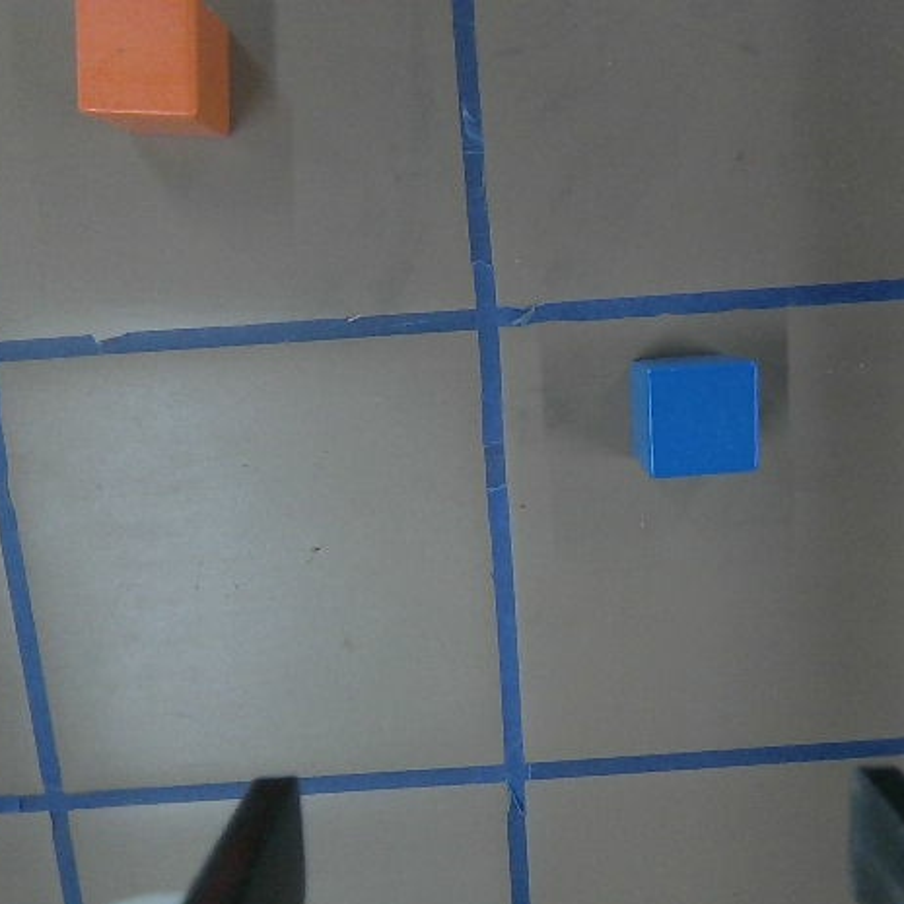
What's the distance between the gripper's fingertips and the blue block? A rough figure will do.
about 260 millimetres
